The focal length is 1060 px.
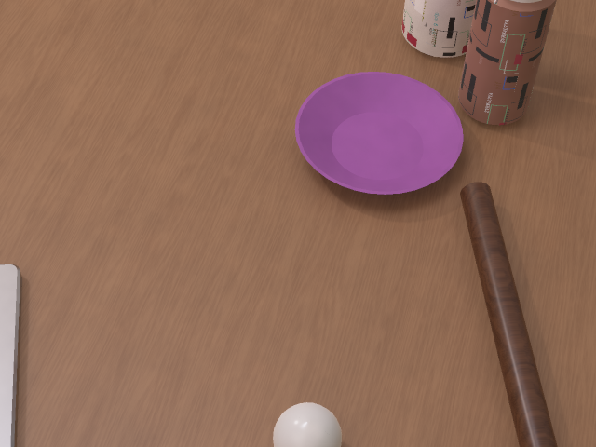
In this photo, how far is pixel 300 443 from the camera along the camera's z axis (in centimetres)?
68.3

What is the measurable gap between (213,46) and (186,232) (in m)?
0.217

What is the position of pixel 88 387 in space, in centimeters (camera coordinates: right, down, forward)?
(-14.7, 11.6, 75.2)

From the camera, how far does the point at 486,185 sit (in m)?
0.846

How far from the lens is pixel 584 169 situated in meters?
0.891

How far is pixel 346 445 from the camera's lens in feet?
2.388

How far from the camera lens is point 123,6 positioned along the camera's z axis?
100.7cm

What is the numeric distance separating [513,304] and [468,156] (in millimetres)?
170

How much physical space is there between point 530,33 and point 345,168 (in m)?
0.183

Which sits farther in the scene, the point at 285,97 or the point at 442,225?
the point at 285,97

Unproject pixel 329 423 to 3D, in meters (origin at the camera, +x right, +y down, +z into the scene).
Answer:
(0.020, 0.130, 0.692)

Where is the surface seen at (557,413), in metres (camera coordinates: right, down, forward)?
(0.183, 0.133, 0.746)

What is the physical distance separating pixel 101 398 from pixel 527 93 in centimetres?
43.0

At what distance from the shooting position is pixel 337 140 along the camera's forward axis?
2.954 ft

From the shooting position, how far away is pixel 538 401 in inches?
28.49

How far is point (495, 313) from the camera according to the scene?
2.535ft

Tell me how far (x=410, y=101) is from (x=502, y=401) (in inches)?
11.43

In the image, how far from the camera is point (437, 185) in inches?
34.49

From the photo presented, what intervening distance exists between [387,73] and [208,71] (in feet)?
0.529
